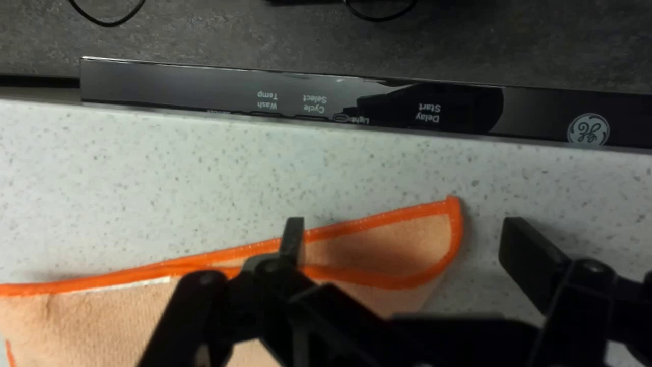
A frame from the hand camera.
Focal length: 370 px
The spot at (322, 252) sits 178 mm from the camera.
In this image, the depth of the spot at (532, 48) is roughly 920 mm.
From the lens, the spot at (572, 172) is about 154 mm away.
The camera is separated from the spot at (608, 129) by 203 mm.
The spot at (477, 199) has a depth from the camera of 163 mm.
